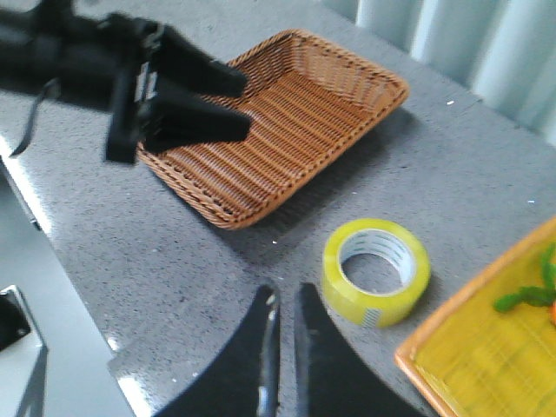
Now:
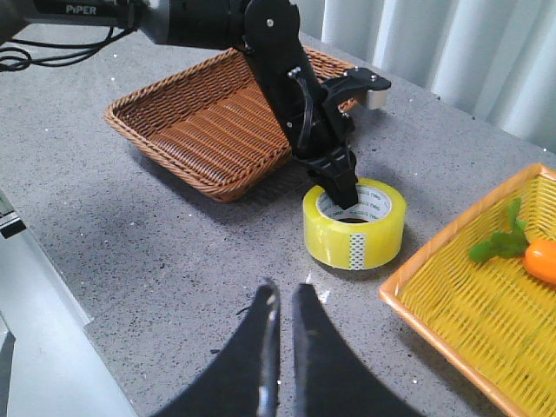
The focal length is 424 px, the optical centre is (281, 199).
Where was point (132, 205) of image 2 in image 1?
[154, 229]
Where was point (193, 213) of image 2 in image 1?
[213, 239]
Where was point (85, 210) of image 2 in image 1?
[109, 234]
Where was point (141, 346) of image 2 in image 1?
[160, 386]
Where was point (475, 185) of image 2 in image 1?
[510, 212]
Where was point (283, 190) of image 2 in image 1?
[304, 215]
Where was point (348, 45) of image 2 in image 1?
[385, 32]
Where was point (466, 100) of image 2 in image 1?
[511, 101]
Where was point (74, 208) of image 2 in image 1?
[98, 231]
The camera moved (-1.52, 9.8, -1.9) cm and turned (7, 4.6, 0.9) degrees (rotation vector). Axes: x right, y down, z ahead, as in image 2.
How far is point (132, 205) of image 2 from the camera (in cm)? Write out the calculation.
Same point in image 1: (154, 229)
Lens distortion: small
With the camera's turn undone = (154, 229) rotated by (-7, -4.6, -0.9) degrees = (114, 286)
Disparity in y = 286 - 205 = 81 px
Pixels from centre = 286 - 199 = 87 px
Depth = (focal length * move down - pixels from centre * move ahead) / disparity = (424 * 9.8 - 87 * (-1.9)) / 81 = (4155.2 - (-165.3)) / 81 = 4320.5 / 81 = 53.3 cm
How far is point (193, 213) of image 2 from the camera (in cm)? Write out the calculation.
Same point in image 1: (213, 239)
Lens distortion: small
With the camera's turn undone = (213, 239) rotated by (-7, -4.6, -0.9) degrees = (177, 295)
Disparity in y = 295 - 213 = 82 px
Pixels from centre = 295 - 199 = 96 px
Depth = (focal length * move down - pixels from centre * move ahead) / disparity = (424 * 9.8 - 96 * (-1.9)) / 82 = (4155.2 - (-182.4)) / 82 = 4337.6 / 82 = 52.9 cm
